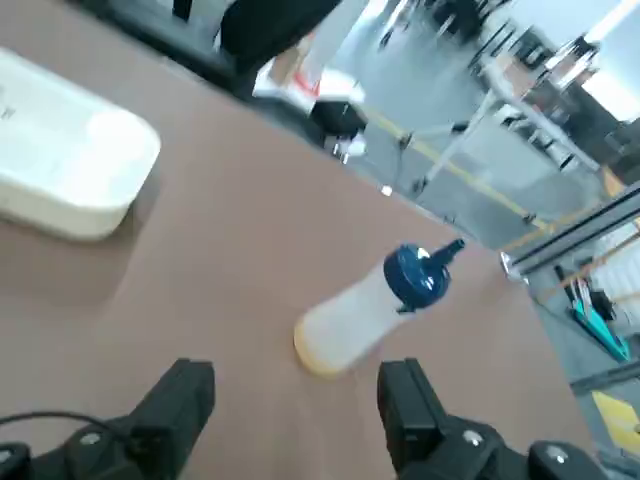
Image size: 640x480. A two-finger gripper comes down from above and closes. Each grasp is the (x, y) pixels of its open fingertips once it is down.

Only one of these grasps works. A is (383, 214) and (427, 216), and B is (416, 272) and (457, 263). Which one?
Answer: B

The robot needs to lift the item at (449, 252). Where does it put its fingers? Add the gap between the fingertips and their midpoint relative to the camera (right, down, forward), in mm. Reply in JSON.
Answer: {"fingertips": [[410, 239], [463, 296]], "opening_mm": 61, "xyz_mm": [90, 19, 306]}

